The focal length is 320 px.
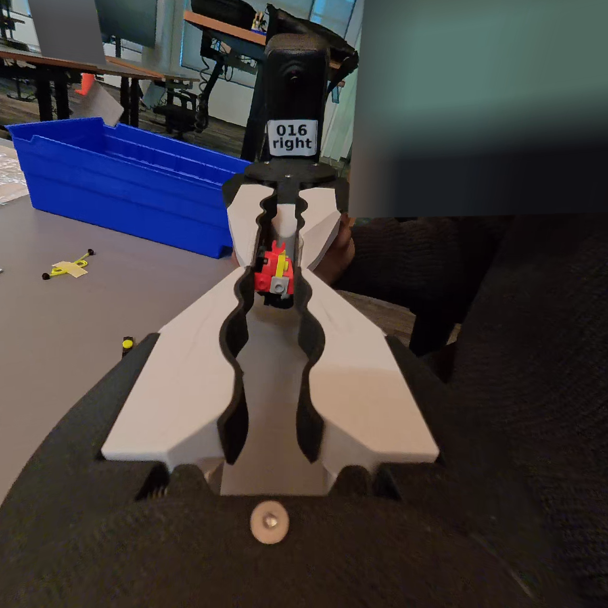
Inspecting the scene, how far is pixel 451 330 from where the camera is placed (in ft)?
1.421

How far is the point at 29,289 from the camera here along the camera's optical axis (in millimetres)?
294

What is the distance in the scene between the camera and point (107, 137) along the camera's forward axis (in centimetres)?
53.5

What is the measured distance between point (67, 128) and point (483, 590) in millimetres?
628

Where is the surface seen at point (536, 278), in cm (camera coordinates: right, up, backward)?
(16.8, 1.9, -25.7)

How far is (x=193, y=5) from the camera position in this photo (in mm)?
1296

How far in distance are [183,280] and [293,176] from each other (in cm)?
21.7

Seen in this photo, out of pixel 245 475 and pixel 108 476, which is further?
pixel 245 475

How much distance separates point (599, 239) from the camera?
0.744 feet

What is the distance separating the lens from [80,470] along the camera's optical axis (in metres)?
0.057

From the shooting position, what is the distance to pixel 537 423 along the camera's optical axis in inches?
8.85

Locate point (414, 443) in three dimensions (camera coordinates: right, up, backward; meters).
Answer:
(0.021, -0.028, -0.068)

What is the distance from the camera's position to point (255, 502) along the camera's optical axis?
5.3cm

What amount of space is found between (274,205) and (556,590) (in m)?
0.210

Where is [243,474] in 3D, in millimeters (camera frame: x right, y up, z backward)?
(-44, -118, -223)

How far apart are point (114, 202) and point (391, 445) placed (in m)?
0.462

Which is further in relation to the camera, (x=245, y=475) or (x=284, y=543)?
(x=245, y=475)

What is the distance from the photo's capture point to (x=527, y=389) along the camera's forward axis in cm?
23.8

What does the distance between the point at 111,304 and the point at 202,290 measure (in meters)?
0.102

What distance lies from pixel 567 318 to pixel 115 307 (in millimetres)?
373
